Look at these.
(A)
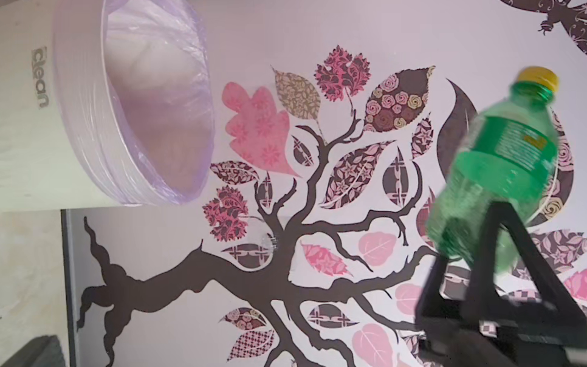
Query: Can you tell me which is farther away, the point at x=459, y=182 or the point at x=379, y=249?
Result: The point at x=379, y=249.
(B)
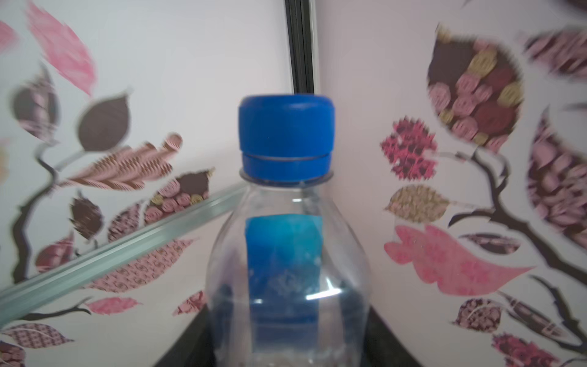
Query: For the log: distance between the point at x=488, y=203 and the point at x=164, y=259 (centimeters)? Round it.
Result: About 50 cm.
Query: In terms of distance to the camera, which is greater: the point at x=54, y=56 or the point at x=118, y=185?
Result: The point at x=118, y=185.
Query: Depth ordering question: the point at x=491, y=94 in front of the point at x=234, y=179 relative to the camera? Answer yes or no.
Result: Yes.
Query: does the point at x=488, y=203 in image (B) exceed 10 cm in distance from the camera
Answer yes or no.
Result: Yes.
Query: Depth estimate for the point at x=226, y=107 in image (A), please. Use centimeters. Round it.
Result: About 68 cm.
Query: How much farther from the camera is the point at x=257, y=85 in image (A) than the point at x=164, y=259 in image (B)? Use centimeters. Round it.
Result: 28 cm.
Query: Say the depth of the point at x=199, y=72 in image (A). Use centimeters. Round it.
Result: About 56 cm.
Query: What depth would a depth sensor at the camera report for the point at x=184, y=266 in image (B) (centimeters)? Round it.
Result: About 43 cm.
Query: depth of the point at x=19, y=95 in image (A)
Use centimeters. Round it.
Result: About 34 cm.
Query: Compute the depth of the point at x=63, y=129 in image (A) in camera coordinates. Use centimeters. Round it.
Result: About 34 cm.
